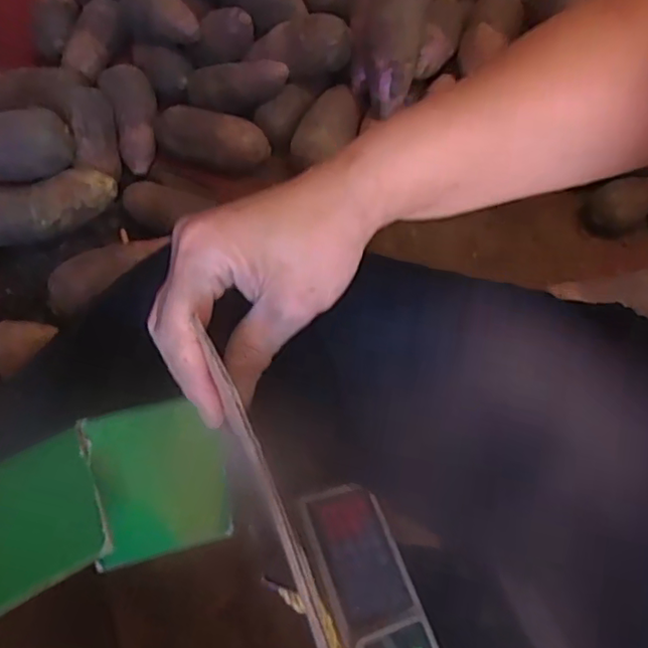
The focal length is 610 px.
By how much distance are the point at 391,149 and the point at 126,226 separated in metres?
0.60

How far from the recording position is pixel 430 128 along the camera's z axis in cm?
27.4

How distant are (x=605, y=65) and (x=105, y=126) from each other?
0.68m

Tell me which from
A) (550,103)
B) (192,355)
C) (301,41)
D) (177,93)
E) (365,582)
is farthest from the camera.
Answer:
(177,93)

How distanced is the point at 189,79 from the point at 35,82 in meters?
0.20

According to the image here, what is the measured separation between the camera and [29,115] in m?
0.72

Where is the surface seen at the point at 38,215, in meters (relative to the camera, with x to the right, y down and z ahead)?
(-0.335, -0.128, 0.731)

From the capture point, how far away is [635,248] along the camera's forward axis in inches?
32.25

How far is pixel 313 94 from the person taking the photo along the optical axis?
2.781ft

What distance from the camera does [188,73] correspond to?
86.2 cm

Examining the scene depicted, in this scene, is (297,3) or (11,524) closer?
(11,524)

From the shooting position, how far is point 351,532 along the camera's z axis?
1.869 feet

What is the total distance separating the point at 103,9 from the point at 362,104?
1.399ft

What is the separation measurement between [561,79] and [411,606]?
471 mm

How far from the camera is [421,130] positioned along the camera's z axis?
274 millimetres

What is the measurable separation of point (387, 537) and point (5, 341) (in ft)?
1.44

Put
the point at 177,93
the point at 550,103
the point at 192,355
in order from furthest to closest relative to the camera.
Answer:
the point at 177,93
the point at 550,103
the point at 192,355

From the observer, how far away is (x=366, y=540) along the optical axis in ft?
1.88

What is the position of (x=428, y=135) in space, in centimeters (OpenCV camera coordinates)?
(4.7, -8.5, 27.3)

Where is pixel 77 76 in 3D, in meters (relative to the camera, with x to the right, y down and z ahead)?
(-0.334, -0.337, 0.841)

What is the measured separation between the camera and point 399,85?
2.528 ft

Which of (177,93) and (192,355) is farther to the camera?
(177,93)

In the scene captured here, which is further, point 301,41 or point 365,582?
point 301,41
